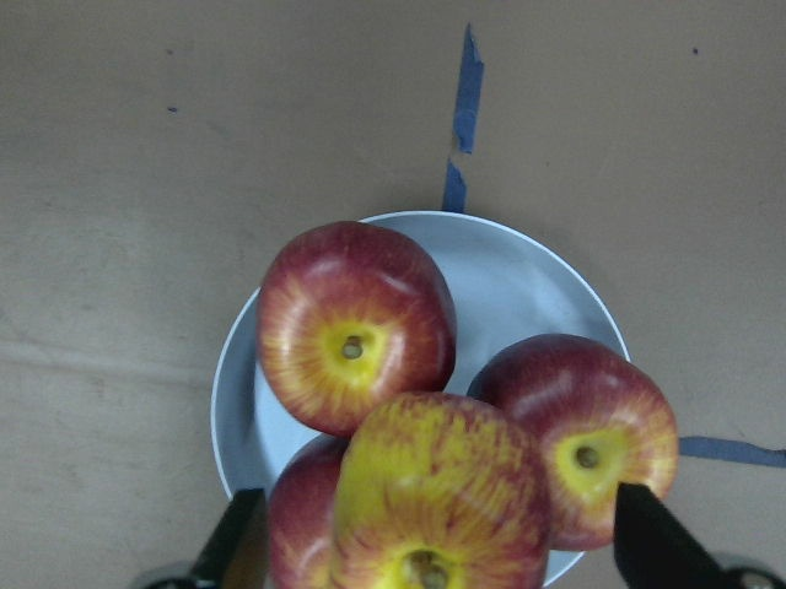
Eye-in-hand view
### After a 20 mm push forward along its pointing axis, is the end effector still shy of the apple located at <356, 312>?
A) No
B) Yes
B

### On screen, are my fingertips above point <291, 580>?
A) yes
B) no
A

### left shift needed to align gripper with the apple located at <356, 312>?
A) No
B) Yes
B

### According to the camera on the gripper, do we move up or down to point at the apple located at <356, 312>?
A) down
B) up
B

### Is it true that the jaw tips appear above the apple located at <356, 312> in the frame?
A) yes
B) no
B

